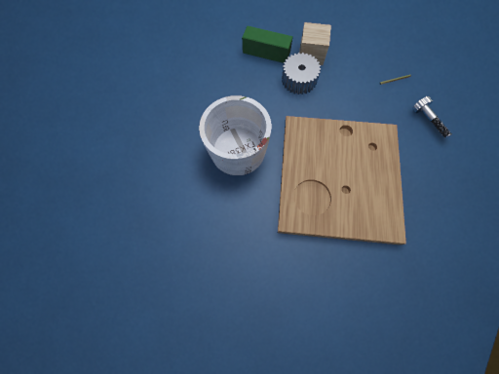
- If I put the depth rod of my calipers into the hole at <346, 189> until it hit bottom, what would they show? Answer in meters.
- About 0.006 metres
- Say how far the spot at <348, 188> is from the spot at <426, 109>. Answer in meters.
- About 0.126 metres
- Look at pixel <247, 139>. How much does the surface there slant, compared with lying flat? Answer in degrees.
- About 0°
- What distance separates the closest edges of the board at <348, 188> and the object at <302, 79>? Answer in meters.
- About 0.036 metres
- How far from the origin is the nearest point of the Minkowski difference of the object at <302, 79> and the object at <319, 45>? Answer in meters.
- About 0.004 metres
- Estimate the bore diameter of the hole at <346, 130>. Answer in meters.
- About 0.014 metres
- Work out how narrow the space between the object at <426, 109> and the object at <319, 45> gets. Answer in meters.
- About 0.112 metres
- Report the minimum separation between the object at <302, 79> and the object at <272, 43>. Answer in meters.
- About 0.006 metres
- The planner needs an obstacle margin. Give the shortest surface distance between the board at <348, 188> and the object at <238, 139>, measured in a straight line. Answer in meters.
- About 0.018 metres
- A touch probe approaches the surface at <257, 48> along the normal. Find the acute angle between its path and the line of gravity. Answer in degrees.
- About 90°
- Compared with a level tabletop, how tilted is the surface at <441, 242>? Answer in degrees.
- About 0°
